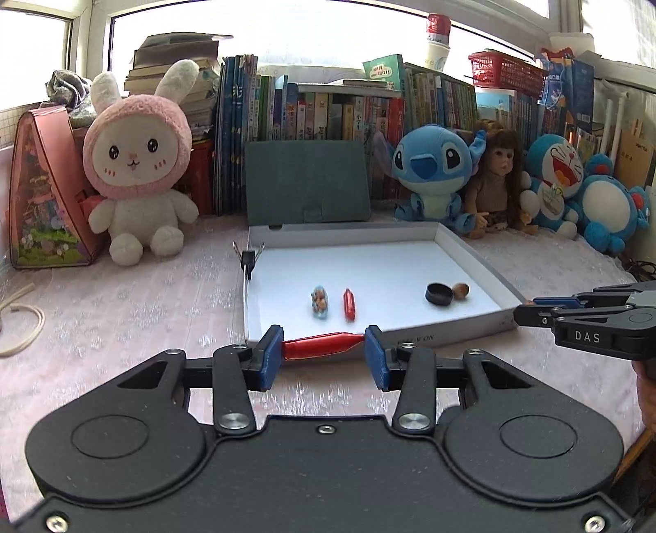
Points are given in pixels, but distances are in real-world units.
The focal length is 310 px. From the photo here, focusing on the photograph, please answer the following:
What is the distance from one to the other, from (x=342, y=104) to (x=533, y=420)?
0.60 m

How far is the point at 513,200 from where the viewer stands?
1.829ft

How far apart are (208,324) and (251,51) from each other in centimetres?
66.7

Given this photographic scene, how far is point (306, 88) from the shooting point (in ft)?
1.63

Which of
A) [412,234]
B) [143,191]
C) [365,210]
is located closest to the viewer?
[143,191]

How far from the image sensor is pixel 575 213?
0.57 meters

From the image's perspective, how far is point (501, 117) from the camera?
1.890ft

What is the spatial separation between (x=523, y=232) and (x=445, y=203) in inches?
8.64

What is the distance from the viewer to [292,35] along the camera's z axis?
0.61 m

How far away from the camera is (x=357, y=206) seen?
1.744 feet

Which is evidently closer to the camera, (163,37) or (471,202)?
(163,37)

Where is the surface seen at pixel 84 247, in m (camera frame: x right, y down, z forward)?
(-0.355, -0.016, 0.347)

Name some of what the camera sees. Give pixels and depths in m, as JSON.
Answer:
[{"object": "crayon", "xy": [322, 347], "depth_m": 0.148}]

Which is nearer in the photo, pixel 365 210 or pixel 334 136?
pixel 365 210

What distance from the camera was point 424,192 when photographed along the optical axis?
517 millimetres

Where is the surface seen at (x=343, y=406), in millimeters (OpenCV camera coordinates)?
(13, 115, 218)

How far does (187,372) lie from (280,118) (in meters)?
0.52

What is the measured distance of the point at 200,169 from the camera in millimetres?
480
